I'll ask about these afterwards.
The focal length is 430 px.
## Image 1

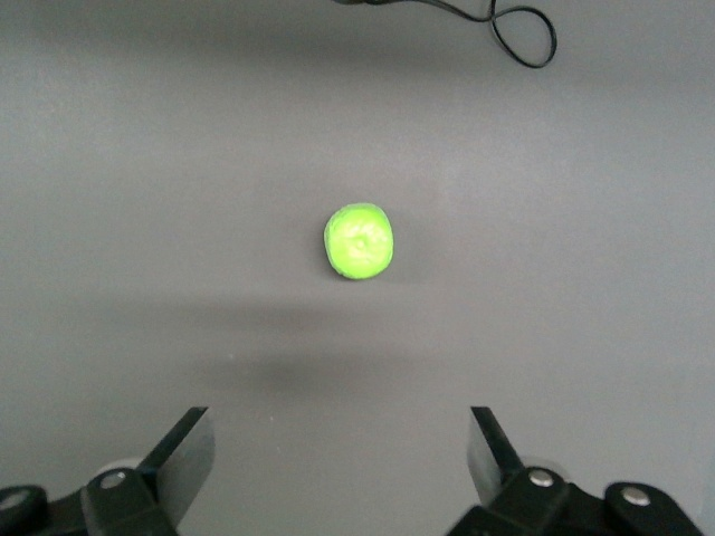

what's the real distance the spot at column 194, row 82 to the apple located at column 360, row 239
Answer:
They're about 23.5 cm apart.
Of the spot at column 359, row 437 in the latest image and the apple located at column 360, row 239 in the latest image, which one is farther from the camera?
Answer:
It's the spot at column 359, row 437 in the latest image.
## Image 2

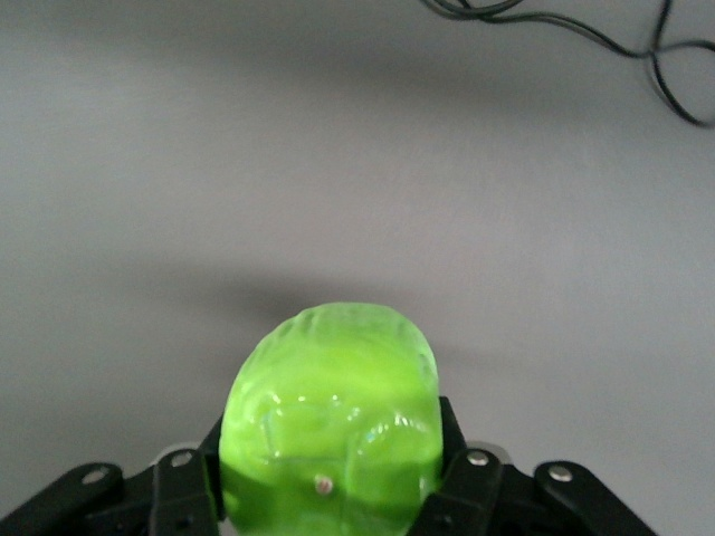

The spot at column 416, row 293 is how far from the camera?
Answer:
The camera is 33.5 cm from the spot at column 416, row 293.
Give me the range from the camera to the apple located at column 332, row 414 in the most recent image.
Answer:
It's 10.7 cm away.
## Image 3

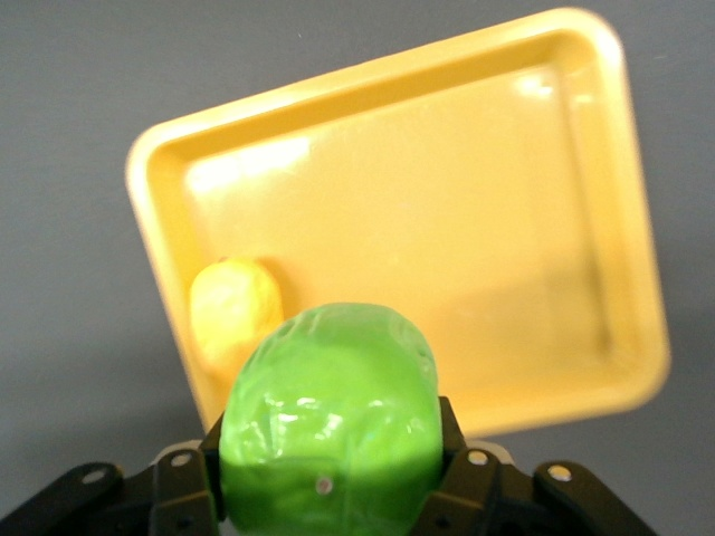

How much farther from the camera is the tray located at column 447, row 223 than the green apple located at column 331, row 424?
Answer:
Estimated 20.1 cm.
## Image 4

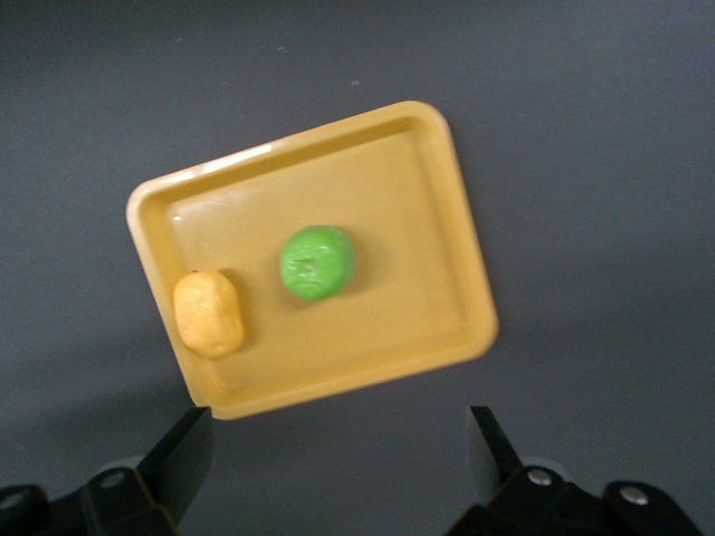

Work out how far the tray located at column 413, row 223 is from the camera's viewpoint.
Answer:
It's about 44.6 cm away.
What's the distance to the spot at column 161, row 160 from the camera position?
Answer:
44.5 cm.
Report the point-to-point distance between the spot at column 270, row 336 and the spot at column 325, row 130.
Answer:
22.3 cm or so.
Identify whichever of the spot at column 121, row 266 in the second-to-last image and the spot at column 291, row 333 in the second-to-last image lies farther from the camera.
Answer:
My answer is the spot at column 121, row 266 in the second-to-last image.
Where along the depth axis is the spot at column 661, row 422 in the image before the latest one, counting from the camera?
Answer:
Its depth is about 31.5 cm.
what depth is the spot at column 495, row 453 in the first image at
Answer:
The depth is 11.7 cm.
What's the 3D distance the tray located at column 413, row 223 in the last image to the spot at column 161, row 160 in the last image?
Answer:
Looks like 26.9 cm.
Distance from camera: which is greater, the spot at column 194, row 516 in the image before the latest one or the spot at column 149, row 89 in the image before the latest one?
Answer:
The spot at column 149, row 89 in the image before the latest one is further away.
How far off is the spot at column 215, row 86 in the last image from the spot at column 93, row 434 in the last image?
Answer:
Close to 41.2 cm.
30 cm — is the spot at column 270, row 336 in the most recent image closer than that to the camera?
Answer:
nope
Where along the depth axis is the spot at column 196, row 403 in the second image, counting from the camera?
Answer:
Around 35.9 cm.
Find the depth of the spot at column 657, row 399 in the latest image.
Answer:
Somewhere near 46.4 cm.
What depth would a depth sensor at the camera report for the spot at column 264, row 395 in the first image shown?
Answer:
It's 48.0 cm away.
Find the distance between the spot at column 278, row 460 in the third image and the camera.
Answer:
Depth: 10.5 cm.
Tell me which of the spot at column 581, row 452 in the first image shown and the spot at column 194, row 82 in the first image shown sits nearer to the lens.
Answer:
Going with the spot at column 194, row 82 in the first image shown.
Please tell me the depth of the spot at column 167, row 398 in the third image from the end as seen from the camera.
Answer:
The spot at column 167, row 398 in the third image from the end sits about 36.1 cm away.
